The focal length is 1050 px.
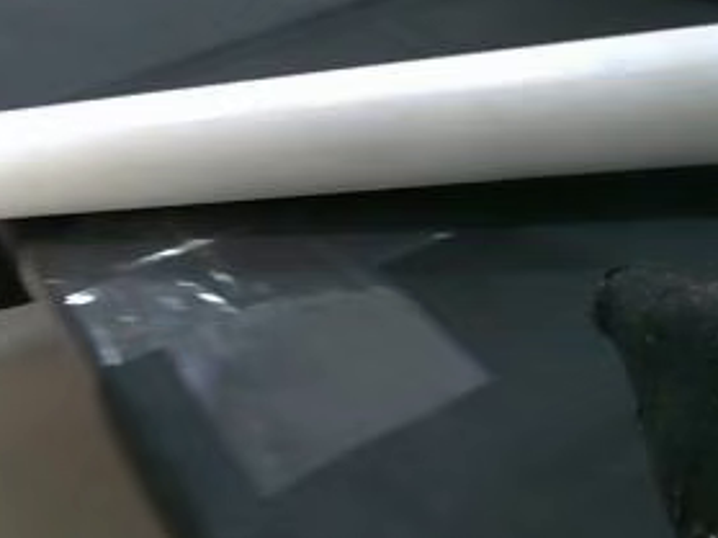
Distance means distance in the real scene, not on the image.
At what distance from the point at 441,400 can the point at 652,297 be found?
4.59 inches

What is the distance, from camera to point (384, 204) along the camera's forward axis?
0.265 m

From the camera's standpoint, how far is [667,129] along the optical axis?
0.814 feet

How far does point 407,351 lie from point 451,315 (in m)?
0.015

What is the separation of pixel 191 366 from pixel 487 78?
0.096 metres

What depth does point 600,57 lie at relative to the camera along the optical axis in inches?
9.68

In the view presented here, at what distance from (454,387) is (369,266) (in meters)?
0.042

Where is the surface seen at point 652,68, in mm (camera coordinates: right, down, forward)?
(66, -46, 244)

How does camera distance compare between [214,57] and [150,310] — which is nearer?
[150,310]

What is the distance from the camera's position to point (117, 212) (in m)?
0.266

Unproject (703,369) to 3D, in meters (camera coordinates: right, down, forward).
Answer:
(0.028, 0.008, 0.091)

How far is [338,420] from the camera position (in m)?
0.211

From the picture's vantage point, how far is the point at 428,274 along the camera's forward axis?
0.245 meters

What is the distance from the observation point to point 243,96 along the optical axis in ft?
0.835

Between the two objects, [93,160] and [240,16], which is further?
[240,16]

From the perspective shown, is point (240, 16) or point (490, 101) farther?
point (240, 16)

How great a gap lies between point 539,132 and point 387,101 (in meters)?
0.036

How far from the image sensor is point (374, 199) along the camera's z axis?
26.8cm

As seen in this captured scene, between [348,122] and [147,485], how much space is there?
3.81 inches

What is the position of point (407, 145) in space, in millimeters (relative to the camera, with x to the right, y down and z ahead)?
(11, -30, 251)

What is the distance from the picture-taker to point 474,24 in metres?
0.345
